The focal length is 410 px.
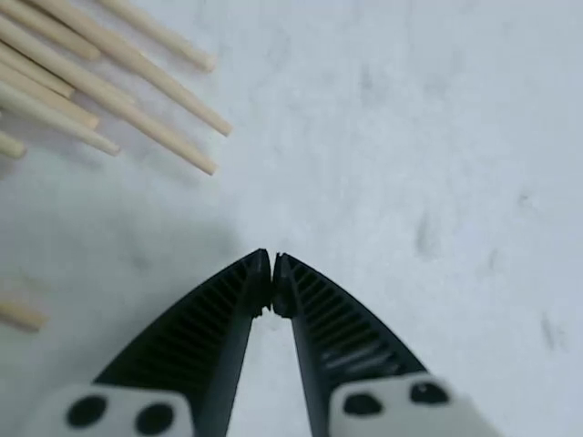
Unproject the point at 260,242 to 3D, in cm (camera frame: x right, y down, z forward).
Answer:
(-1.5, 0.9, 15.6)

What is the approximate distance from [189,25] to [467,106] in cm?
12.8

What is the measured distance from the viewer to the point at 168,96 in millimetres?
146

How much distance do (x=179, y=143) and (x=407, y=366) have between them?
10.1 centimetres

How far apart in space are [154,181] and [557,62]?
208 mm

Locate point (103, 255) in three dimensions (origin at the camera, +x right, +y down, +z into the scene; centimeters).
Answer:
(-6.6, 1.2, 13.7)

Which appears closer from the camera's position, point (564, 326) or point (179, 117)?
point (179, 117)

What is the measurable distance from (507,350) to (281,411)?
112mm

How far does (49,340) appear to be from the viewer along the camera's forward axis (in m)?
0.130

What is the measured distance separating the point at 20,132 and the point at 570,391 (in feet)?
0.870

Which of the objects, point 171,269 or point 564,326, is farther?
point 564,326

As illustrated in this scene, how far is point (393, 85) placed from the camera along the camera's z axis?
0.182 m

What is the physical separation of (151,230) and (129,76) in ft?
0.180

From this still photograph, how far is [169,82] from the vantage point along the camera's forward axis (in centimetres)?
14.3

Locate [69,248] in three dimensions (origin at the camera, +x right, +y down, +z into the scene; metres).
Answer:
(-0.075, 0.010, 0.134)

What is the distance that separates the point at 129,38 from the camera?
14.6 cm

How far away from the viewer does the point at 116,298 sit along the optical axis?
5.42 inches

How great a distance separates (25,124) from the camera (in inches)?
5.24

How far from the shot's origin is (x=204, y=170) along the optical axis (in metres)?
0.145

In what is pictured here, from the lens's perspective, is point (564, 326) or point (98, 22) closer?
point (98, 22)

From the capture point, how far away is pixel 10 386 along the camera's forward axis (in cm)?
12.5
